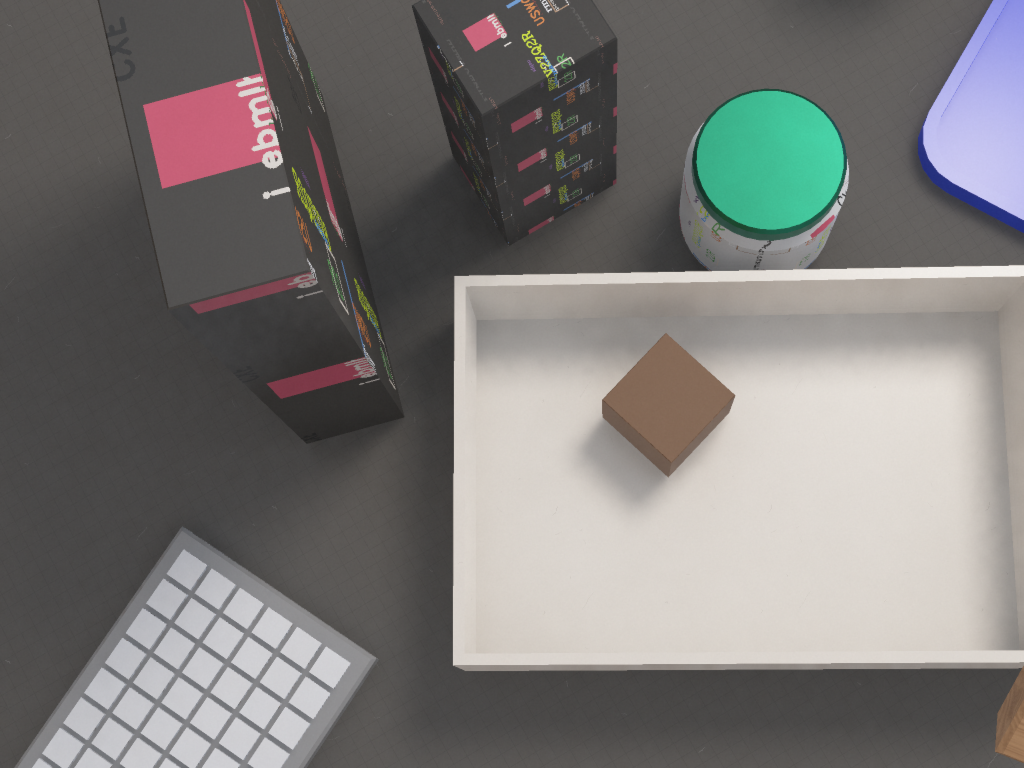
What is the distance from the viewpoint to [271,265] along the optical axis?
0.642 metres

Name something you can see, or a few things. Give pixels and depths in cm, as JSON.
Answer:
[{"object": "cube", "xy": [667, 404], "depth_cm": 87.3}, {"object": "box", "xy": [525, 102], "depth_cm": 76.5}]

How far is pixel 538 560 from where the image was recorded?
910mm

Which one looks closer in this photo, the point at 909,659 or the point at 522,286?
the point at 909,659

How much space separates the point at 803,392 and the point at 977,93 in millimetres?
201

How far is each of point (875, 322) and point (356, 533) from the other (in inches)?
12.19

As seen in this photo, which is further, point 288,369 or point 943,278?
point 943,278

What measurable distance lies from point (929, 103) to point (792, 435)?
210 millimetres

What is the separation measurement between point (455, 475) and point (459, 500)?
0.51 inches

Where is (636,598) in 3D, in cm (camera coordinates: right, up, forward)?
(6.7, -11.6, 90.2)

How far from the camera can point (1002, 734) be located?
54.4cm

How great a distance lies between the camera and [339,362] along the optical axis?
2.565ft

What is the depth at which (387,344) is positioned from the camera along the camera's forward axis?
94.3cm

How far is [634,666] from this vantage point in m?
0.850

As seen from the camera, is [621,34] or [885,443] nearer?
[885,443]

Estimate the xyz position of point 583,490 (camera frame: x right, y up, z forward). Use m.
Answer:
(0.039, -0.058, 0.916)

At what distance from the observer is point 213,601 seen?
90.1cm

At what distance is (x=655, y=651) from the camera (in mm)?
896
